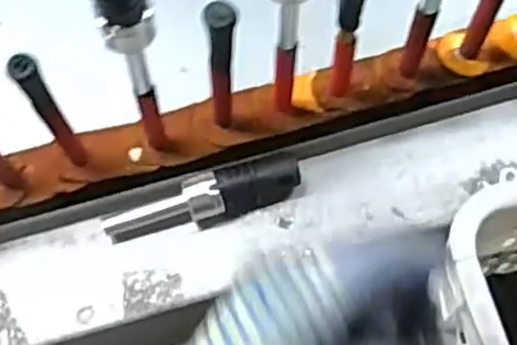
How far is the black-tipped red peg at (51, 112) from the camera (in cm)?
51.6
